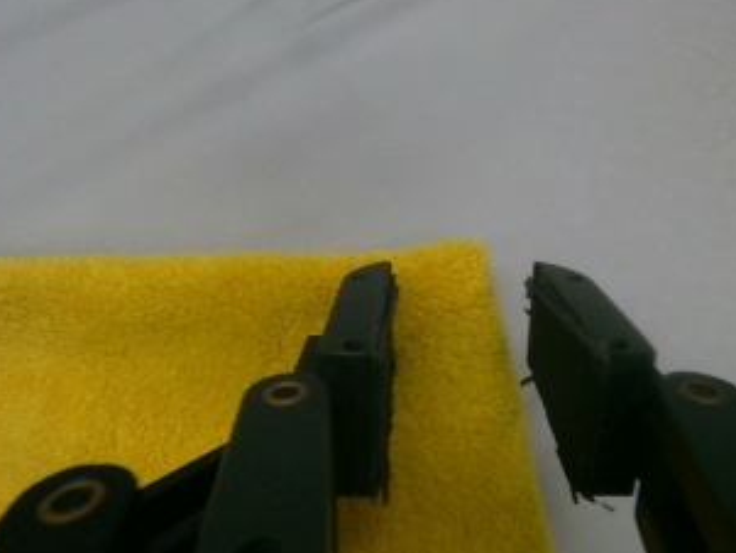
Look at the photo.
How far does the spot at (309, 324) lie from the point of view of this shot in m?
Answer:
0.102
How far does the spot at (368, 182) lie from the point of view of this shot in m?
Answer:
0.145
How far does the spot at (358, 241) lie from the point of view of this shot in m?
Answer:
0.137
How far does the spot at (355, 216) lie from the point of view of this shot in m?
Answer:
0.140
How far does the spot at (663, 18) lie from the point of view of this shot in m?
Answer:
0.168
